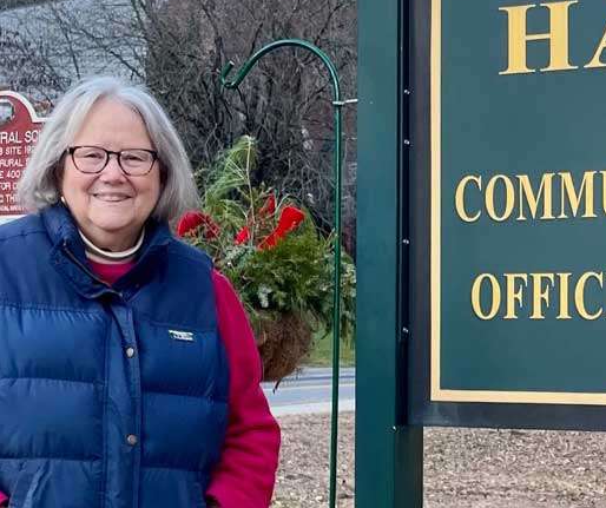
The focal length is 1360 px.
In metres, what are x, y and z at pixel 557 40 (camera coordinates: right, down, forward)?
(0.50, -0.42, 2.64)

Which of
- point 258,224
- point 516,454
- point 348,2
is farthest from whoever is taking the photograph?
point 348,2

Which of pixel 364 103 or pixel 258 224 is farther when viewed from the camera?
pixel 258 224

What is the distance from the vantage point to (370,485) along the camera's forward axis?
2744 millimetres

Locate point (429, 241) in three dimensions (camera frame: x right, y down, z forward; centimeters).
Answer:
(25, -3, 271)

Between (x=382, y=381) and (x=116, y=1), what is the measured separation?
2854 centimetres

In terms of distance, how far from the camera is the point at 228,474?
8.11 ft

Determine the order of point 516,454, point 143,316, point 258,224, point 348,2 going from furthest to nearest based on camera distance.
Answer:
point 348,2 > point 516,454 > point 258,224 > point 143,316

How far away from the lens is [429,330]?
2692 mm

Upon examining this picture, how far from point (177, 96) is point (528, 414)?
852 inches

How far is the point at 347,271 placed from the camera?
5182 mm

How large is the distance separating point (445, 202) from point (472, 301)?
0.21m

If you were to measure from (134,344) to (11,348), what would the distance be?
0.20 meters

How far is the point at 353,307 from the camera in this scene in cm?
528

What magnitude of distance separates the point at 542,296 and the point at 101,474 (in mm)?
914

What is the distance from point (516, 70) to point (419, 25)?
0.23 metres

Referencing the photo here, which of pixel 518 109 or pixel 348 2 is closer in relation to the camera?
pixel 518 109

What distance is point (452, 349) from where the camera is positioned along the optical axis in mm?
2666

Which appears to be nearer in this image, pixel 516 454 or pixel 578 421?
pixel 578 421

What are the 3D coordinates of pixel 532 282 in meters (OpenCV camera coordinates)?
(0.45, 0.05, 2.62)

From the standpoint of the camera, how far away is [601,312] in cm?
256

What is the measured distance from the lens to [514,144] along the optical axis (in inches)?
105

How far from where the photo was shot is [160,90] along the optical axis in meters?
24.6
